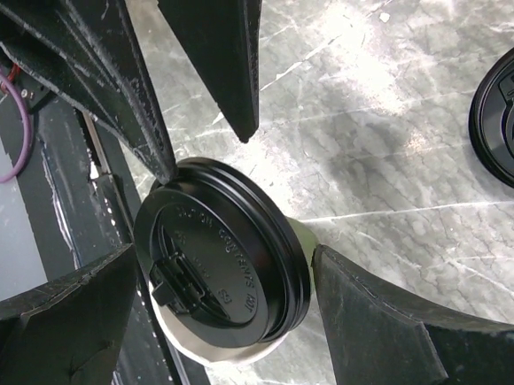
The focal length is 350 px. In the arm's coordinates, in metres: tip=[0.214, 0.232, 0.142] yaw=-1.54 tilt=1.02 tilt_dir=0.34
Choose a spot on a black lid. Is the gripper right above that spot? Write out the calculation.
Black lid: pixel (221, 257)
Spot straight below the gripper: (224, 252)
Offset right in the picture: about 0.008 m
Offset up in the picture: about -0.001 m
Picture right, in the arm's axes = (cos(yaw), sin(yaw)) = (cos(-1.54), sin(-1.54)) = (0.031, -1.000)
Picture up, in the arm's axes = (-sin(yaw), cos(yaw)) = (1.000, 0.031)
Move = offset right * picture right + offset up * picture up = 0.008 * (0.031, -1.000) + (-0.001) * (1.000, 0.031) = (-0.001, -0.008) m
Goal = tip + move = (0.214, 0.232) + (-0.001, -0.008) = (0.213, 0.224) m
Distance to move = sqrt((-0.001)^2 + (-0.008)^2) = 0.008 m
Lined up (within 0.02 m)? 0.008 < 0.02, so yes
